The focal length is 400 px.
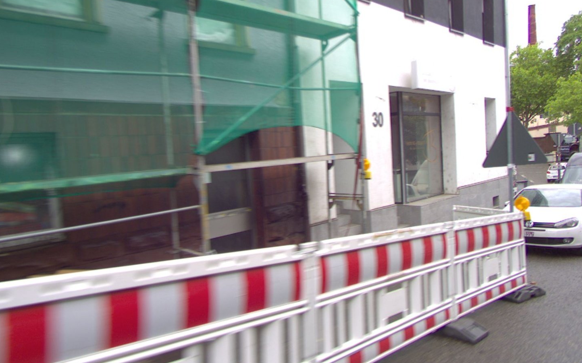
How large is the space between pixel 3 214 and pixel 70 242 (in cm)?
79

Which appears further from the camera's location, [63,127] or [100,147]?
[100,147]

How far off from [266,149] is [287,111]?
3.57 feet

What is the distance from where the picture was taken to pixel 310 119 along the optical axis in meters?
7.10

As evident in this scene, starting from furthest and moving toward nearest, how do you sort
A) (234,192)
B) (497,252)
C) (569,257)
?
(497,252) → (569,257) → (234,192)

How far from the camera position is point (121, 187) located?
4.24 meters

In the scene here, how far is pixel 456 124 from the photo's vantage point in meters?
11.4

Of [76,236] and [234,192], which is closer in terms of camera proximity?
[76,236]

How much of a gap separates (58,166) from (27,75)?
988 millimetres

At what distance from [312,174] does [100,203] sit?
3722 mm

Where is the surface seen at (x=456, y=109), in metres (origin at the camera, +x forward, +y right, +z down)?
(11.35, 4.50, -1.89)

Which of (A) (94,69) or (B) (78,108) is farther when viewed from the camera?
(B) (78,108)

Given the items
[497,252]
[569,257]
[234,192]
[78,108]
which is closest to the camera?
[78,108]

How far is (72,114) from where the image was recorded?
4199mm

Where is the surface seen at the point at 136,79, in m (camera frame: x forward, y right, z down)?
(4.92, -1.97, -1.25)

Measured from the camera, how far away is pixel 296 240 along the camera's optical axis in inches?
271

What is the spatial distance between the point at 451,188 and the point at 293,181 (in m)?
6.55

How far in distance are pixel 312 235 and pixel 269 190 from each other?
1.20m

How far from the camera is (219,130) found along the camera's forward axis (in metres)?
4.68

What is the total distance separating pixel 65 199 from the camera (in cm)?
432

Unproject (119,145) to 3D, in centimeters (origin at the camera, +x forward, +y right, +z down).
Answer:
(457, -202, -41)

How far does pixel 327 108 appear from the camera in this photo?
7452 mm

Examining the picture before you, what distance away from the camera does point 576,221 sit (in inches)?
346
